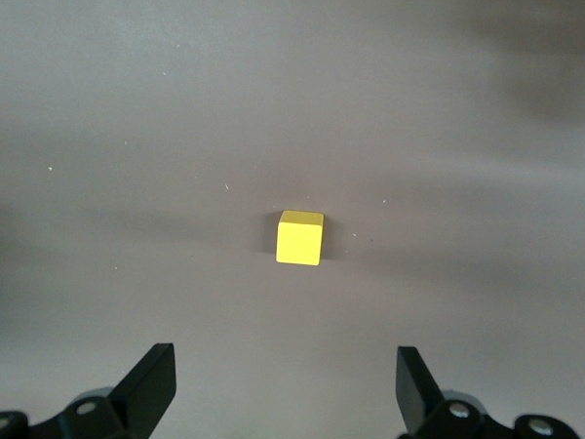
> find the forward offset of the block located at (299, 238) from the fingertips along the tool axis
10.5 inches
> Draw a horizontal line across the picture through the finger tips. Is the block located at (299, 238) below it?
no
